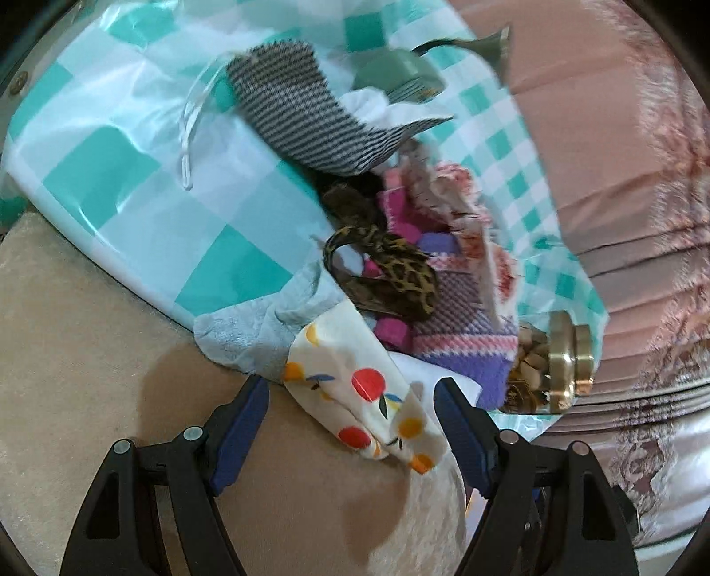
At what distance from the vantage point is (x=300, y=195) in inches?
6.98

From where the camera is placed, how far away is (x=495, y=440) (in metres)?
0.068

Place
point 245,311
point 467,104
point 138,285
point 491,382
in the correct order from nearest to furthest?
point 138,285
point 245,311
point 491,382
point 467,104

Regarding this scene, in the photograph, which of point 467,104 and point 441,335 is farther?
point 467,104

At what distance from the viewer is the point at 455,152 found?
42.6 centimetres

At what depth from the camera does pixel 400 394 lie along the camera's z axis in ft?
0.438

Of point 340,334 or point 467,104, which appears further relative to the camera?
point 467,104

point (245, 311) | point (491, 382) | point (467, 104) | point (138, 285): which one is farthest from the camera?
point (467, 104)

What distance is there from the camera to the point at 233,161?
0.143 meters

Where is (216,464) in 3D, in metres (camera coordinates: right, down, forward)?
(-0.038, 0.045, 0.061)

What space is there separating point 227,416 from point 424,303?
117 mm

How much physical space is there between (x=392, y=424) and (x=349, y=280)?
3.36 inches

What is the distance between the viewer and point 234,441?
2.97 inches

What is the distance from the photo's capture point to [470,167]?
0.453 meters

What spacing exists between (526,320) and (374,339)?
0.969 ft

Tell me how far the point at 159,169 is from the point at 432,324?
0.187 metres

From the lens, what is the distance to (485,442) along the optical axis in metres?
0.068

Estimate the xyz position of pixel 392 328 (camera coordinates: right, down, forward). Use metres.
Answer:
(0.026, 0.015, 0.172)

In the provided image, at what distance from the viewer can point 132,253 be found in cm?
10.1

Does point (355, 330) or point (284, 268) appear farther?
point (284, 268)

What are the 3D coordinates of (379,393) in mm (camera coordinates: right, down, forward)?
(14, 44, 130)

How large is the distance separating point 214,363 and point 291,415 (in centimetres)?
5.2

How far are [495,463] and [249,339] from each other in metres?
0.119
